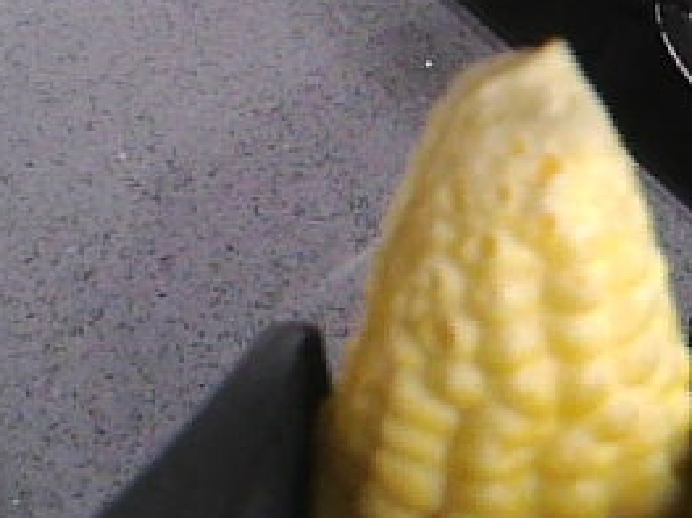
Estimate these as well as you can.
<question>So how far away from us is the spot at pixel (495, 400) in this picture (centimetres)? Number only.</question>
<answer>10.1</answer>
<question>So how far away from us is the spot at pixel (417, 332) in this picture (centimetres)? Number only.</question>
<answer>10.3</answer>
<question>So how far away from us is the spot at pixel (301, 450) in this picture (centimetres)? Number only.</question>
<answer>10.9</answer>
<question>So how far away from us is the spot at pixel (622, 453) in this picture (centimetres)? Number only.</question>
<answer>10.2</answer>
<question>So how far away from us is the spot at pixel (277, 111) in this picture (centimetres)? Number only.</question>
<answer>61.0</answer>
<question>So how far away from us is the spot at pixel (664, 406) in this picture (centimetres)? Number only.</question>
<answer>10.4</answer>
